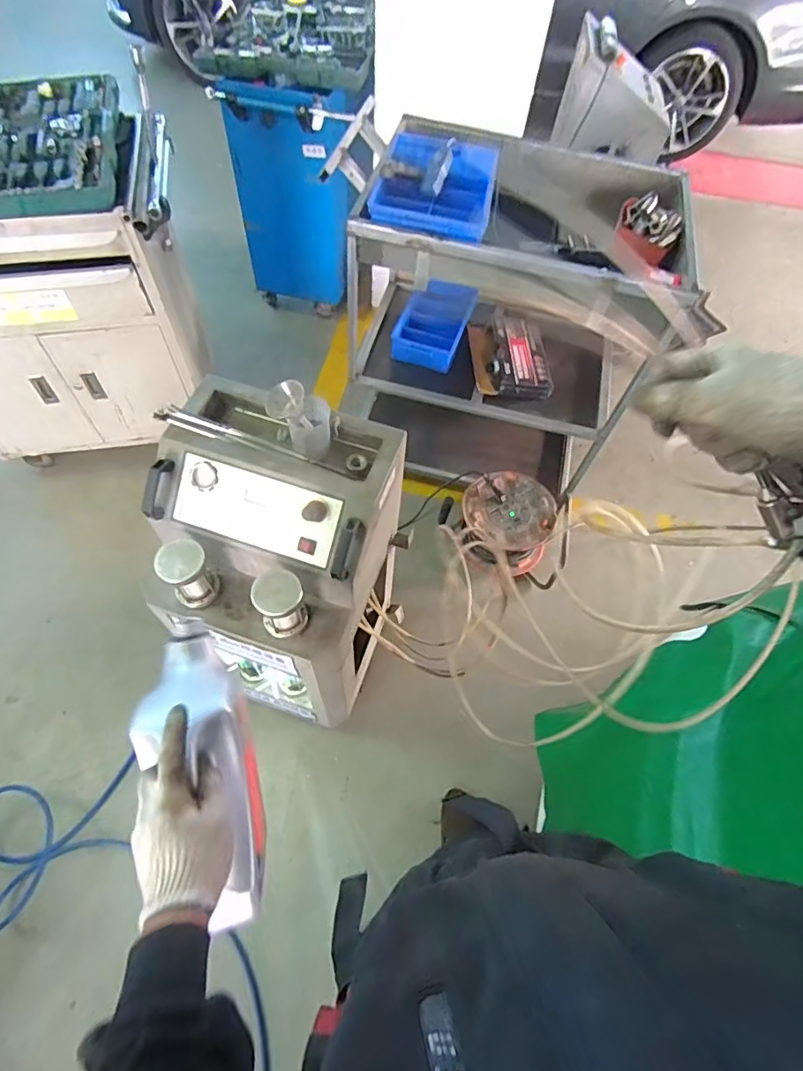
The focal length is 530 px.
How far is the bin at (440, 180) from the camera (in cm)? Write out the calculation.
Edges: (370, 191), (490, 217)
Actual span: about 29.7 cm
Span in pixels = sqrt((490 - 370)^2 + (217 - 191)^2) = 123 px
Depth = focal length * actual span / span in pixels = 530 * 29.7 / 123 = 128.0 cm
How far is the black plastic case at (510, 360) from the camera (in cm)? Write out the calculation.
Edges: (506, 311), (506, 398)
Actual span: about 27.1 cm
Span in pixels = 398 - 311 = 87 px
Depth = focal length * actual span / span in pixels = 530 * 27.1 / 87 = 165.1 cm
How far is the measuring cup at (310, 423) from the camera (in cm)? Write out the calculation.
Edges: (311, 394), (311, 459)
Actual span: about 11.5 cm
Span in pixels = 459 - 394 = 65 px
Depth = focal length * actual span / span in pixels = 530 * 11.5 / 65 = 93.8 cm
